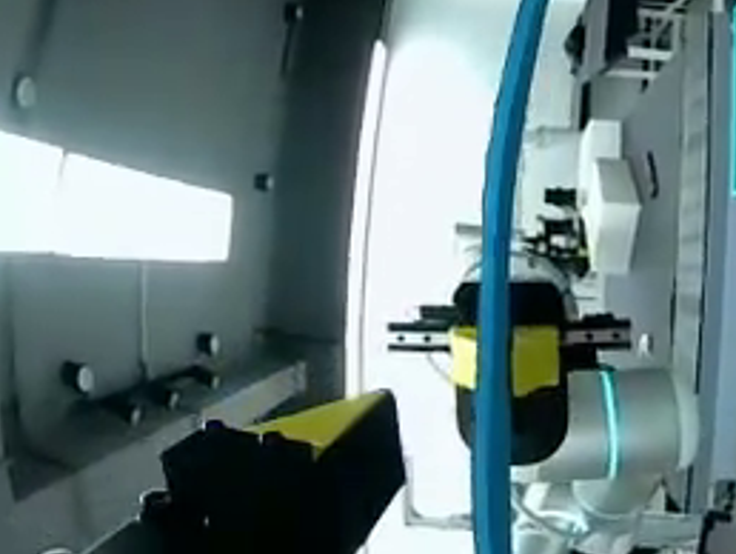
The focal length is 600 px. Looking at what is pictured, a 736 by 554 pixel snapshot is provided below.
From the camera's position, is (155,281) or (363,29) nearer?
(155,281)

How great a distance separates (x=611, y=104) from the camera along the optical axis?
13.313 ft

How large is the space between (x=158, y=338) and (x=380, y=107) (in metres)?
2.750

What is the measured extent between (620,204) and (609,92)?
2551 mm

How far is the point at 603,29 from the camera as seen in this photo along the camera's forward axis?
10.738 feet

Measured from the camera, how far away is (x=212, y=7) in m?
3.834

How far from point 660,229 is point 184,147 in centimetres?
322.8

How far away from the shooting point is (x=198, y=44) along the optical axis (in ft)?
12.467

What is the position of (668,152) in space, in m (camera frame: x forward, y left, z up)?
(1.573, -0.877, 0.363)

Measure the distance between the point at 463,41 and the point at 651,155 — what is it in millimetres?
3516

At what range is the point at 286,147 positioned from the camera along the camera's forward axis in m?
5.307

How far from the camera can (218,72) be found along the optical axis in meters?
4.158

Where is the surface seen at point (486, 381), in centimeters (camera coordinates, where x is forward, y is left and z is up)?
(20.6, -4.0, -3.6)

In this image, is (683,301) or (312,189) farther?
(312,189)

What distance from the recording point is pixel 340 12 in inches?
202.53

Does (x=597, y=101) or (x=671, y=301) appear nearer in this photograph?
(x=671, y=301)

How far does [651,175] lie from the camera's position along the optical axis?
177.3 centimetres

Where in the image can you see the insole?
(494,224)
